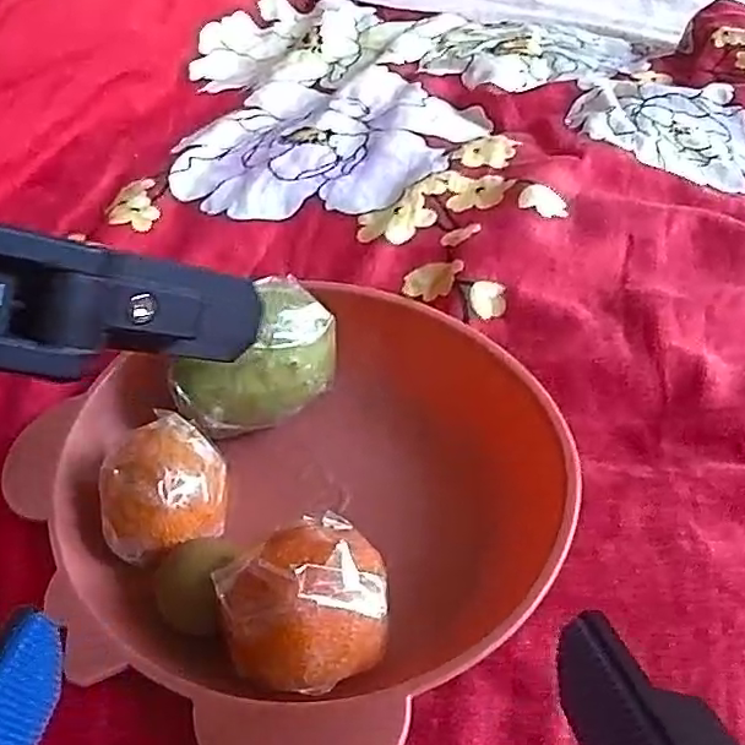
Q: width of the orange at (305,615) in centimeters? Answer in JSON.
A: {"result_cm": 3.6}
